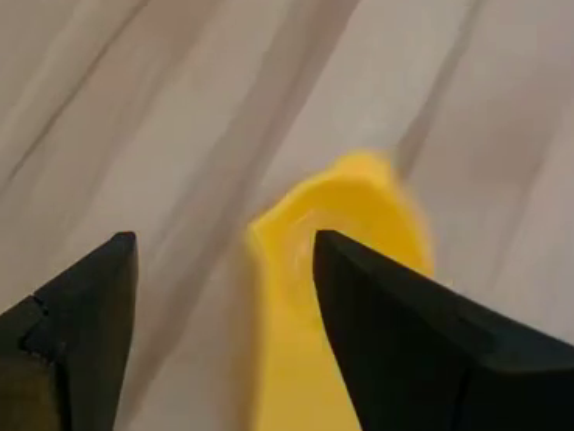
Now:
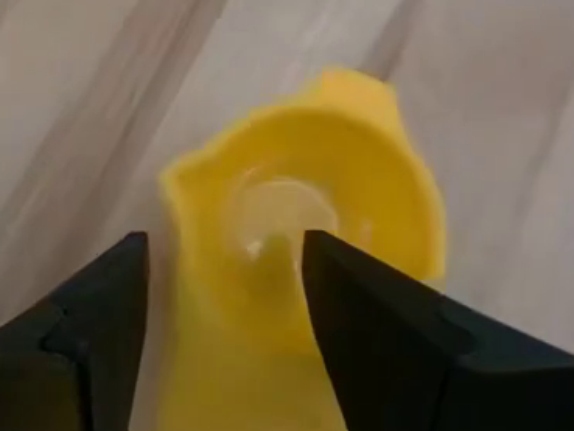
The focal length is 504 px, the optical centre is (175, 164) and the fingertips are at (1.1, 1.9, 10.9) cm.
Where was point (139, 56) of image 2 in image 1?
[247, 133]
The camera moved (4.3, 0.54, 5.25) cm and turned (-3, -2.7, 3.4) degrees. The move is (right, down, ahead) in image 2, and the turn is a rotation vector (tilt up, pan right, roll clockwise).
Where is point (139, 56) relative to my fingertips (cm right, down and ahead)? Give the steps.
In image 1: (247, 133)
Lens distortion: small
Without the rotation = (247, 133) rotated by (3, 2.7, -3.4) degrees = (269, 101)
Shift in x = 269 − 139 = 130 px
Pixels from centre = 269 − 175 = 94 px
Depth = (focal length × move right − pixels from centre × move ahead) ÷ shift = (504 × 4.3 − 94 × 5.25) ÷ 130 = (2167.2 − 493.5) ÷ 130 = 1673.7 ÷ 130 = 12.9 cm
Right of the camera = (x − centre x) × depth ÷ focal length = (139 − 175) × 12.9 ÷ 504 = -0.9 cm
Down from the camera = (y − centre y) × depth ÷ focal length = (56 − 164) × 12.9 ÷ 504 = -2.8 cm
Offset = (right, down, depth) − fingertips = (-0.9, -2.8, 12.9) − (1.1, 1.9, 10.9) = (-2.0, -4.7, 2.0) cm
Would closing now pinch that exact spot? no
